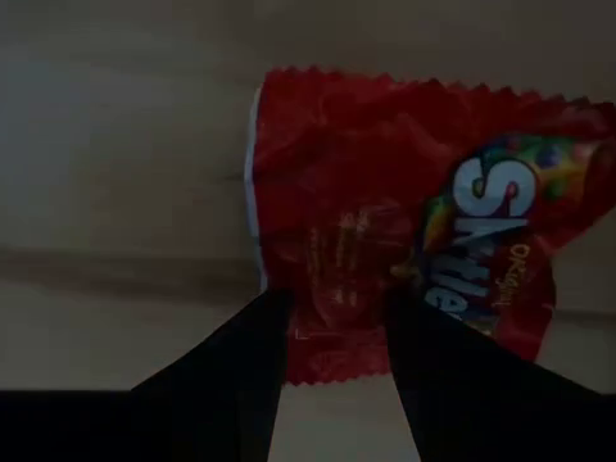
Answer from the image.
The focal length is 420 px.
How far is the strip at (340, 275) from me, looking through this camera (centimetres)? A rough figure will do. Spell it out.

Ten centimetres

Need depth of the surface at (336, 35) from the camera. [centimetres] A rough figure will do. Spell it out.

Eight centimetres

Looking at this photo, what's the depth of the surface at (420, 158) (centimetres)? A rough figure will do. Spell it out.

Nine centimetres

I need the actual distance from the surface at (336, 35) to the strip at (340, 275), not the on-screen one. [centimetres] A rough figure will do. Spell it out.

Five centimetres

